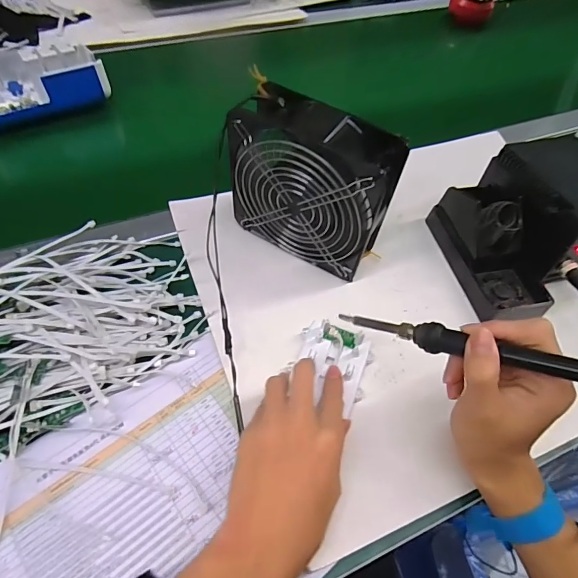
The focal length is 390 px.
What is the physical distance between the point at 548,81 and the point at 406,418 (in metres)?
1.376

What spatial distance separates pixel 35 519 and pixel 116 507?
0.179 ft

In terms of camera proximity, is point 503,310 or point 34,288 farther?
point 503,310

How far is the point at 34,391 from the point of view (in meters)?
0.310

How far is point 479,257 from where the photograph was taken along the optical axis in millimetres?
413

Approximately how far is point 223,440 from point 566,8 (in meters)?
1.460

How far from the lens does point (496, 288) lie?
1.361 ft

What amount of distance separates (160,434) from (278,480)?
0.121 metres

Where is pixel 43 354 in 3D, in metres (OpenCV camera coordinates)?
(-0.207, 0.055, 0.333)

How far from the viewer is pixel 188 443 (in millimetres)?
321

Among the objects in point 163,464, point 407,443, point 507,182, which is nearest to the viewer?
point 163,464

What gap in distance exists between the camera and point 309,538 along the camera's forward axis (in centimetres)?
24.7

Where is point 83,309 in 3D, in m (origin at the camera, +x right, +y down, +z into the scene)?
(-0.180, 0.018, 0.346)

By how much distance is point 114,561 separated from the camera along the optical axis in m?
0.273

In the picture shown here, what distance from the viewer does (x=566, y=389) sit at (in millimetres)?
248

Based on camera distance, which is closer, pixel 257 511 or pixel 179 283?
pixel 257 511

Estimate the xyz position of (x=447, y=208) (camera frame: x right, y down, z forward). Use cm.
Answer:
(17.7, -9.0, 44.0)

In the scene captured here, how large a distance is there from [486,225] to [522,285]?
8.1cm

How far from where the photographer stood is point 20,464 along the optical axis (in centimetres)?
29.9

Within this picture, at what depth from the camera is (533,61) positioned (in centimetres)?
123.4

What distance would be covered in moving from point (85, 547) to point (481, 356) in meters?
0.301

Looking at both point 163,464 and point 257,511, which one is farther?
point 163,464

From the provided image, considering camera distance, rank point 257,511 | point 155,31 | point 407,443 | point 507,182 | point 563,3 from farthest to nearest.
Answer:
point 563,3, point 155,31, point 507,182, point 407,443, point 257,511
